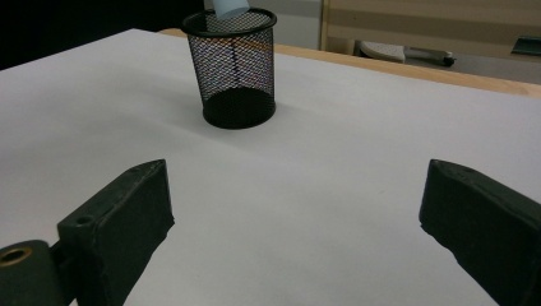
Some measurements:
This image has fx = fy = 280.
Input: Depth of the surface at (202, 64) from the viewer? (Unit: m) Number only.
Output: 0.252
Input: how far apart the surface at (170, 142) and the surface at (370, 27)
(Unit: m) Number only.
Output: 1.344
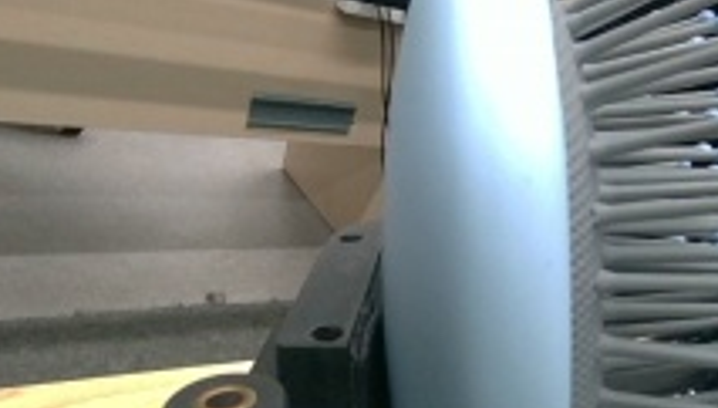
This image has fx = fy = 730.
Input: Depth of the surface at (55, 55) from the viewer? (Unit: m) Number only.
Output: 1.226
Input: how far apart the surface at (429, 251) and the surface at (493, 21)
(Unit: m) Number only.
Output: 0.025
